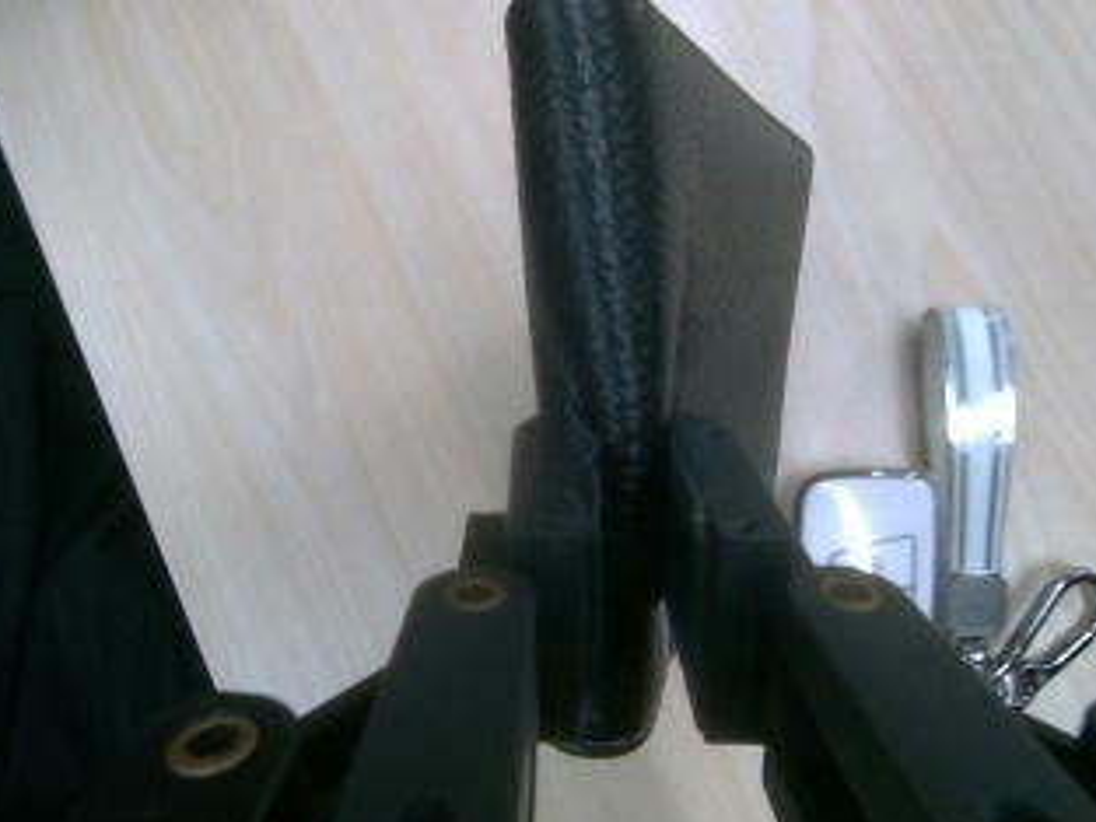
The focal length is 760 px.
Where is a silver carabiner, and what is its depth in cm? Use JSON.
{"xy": [1020, 673], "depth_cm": 21.3}
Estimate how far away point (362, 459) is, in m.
0.242
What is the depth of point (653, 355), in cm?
10.1
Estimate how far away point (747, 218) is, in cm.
17.0
